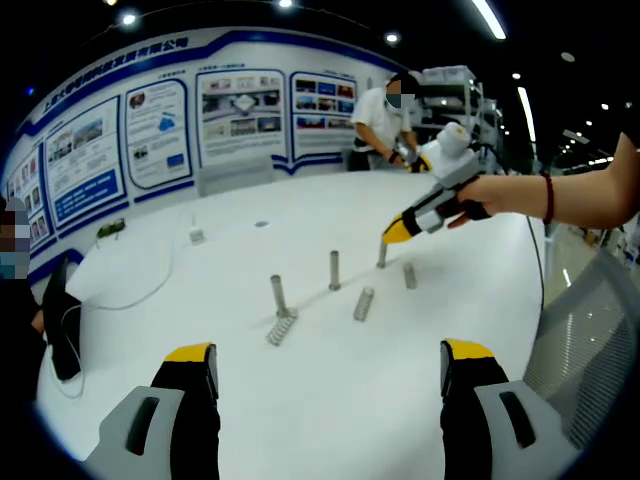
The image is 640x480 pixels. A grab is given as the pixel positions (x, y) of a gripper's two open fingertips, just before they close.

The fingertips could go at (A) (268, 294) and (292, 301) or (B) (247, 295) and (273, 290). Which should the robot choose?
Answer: A

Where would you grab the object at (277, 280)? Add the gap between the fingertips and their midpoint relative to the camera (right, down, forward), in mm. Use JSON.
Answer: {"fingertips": [[265, 300], [293, 295]], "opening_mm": 34, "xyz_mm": [-54, 63, 243]}

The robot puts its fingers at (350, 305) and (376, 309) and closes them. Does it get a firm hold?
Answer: Yes

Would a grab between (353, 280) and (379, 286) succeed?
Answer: No

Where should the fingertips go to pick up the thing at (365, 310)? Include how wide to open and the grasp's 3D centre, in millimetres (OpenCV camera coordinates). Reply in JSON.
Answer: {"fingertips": [[354, 298], [376, 303]], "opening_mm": 30, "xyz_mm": [53, 74, 270]}

